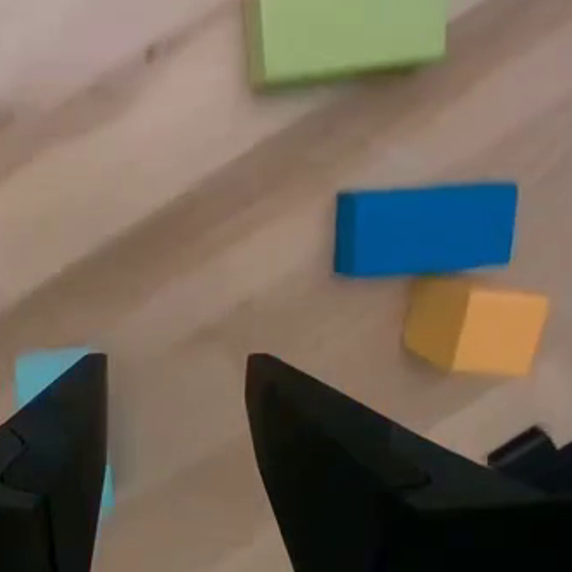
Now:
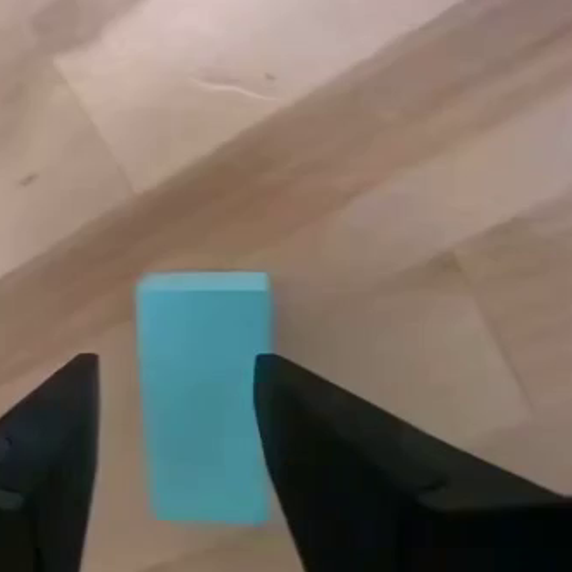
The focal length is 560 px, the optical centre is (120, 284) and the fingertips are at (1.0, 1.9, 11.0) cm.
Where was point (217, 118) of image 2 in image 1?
[65, 247]
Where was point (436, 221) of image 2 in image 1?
[202, 304]
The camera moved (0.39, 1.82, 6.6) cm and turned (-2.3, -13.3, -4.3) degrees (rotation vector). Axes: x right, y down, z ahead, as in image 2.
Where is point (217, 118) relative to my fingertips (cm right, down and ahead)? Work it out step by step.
Same point in image 1: (65, 247)
Lens distortion: small
Without the rotation = (65, 247) rotated by (2.3, 13.3, 4.3) degrees = (199, 225)
Parallax in y = 225 − 118 = 107 px
Pixels from centre = 225 − 284 = -59 px
Depth = (focal length × move down − pixels from centre × move ahead) / parallax = (560 × 1.82 − (-59) × 6.6) / 107 = (1019.2 − (-389.4)) / 107 = 1408.6 / 107 = 13.2 cm
Right of the camera = (x − centre x) × depth / focal length = (217 − 120) × 13.2 / 560 = 2.3 cm
Down from the camera = (y − centre y) × depth / focal length = (118 − 284) × 13.2 / 560 = -3.9 cm
From the fingertips = (right, down, depth) − fingertips = (2.3, -3.9, 13.2) − (1.0, 1.9, 11.0) = (1.3, -5.8, 2.2) cm
Is that point where the fingertips would close? no
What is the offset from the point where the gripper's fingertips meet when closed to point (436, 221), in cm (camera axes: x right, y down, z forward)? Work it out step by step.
Same point in image 1: (202, 304)
Lens distortion: small
Without the rotation = (202, 304) rotated by (2.3, 13.3, 4.3) degrees = (341, 294)
Parallax in x = 341 − 436 = -95 px
Pixels from centre = 341 − 120 = 221 px
Depth = (focal length × move right − pixels from centre × move ahead) / parallax = (560 × 0.39 − 221 × 6.6) / (-95) = (218.4 − 1458.6) / (-95) = -1240.2 / (-95) = 13.1 cm
Right of the camera = (x − centre x) × depth / focal length = (436 − 120) × 13.1 / 560 = 7.4 cm
Down from the camera = (y − centre y) × depth / focal length = (221 − 284) × 13.1 / 560 = -1.5 cm
From the fingertips = (right, down, depth) − fingertips = (7.4, -1.5, 13.1) − (1.0, 1.9, 11.0) = (6.4, -3.4, 2.1) cm
Is that point where the fingertips would close? no
